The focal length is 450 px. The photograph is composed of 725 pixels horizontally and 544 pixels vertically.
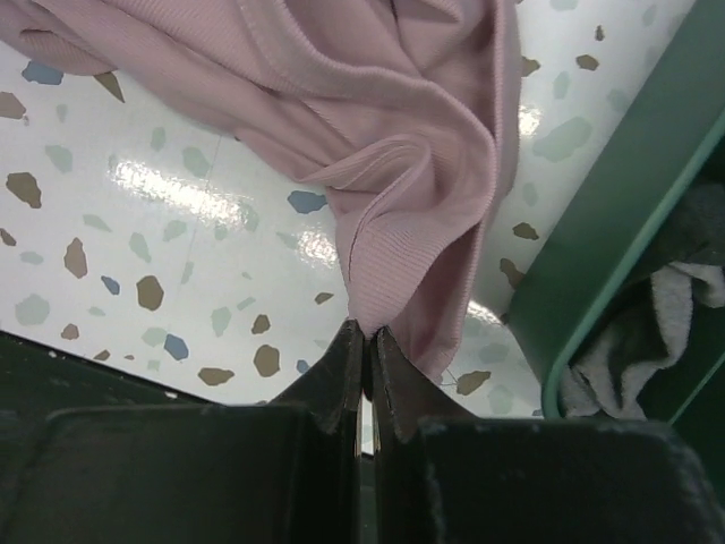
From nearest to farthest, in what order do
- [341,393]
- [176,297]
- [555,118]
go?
[341,393] → [555,118] → [176,297]

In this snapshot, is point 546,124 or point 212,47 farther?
point 546,124

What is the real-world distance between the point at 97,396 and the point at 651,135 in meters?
0.29

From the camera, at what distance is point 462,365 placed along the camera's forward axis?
0.24m

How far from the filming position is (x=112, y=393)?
0.24 m

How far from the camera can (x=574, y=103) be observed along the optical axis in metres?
0.20

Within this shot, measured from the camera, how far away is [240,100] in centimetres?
18.6

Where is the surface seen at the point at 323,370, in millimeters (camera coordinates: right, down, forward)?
(-11, 20, 99)

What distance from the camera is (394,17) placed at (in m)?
0.18

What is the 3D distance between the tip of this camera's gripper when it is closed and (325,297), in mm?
83

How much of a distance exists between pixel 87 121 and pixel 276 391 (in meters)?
0.16

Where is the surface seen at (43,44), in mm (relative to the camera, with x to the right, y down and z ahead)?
(-142, -101, 190)

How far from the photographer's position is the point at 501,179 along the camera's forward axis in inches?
7.42

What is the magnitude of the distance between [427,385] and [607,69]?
0.18m

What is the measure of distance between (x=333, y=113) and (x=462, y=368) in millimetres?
143

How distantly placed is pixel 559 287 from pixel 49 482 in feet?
0.56

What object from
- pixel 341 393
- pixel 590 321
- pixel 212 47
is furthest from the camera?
pixel 212 47

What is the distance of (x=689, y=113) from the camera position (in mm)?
143

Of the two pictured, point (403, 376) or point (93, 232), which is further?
point (93, 232)

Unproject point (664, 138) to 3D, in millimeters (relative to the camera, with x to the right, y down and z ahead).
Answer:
(100, -48, 151)

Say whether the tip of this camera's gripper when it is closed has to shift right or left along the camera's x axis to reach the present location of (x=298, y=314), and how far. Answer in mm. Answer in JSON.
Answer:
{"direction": "left", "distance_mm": 36}

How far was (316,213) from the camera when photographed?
0.714 feet

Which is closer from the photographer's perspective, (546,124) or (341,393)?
(341,393)

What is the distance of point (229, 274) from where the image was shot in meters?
0.23

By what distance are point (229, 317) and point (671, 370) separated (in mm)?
199

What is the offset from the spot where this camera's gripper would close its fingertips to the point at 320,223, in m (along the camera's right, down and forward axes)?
(-0.024, -0.045, 0.070)

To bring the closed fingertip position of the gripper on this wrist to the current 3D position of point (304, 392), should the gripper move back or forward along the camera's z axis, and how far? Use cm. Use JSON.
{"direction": "back", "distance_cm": 6.3}
